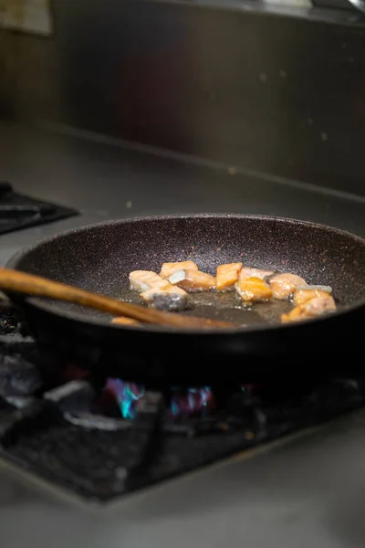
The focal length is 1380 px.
Prompt: how big is the browned salmon piece at pixel (310, 309) lengthwise
Measure in millimetres. Just the number.
Response: 42

